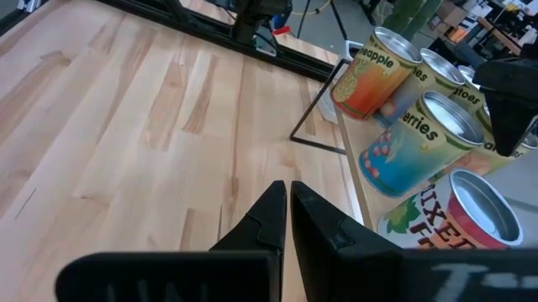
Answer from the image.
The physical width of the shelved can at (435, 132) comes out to 5.7 centimetres.
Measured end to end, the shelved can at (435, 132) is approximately 11.4 centimetres.
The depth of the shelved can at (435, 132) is 23.8 centimetres.
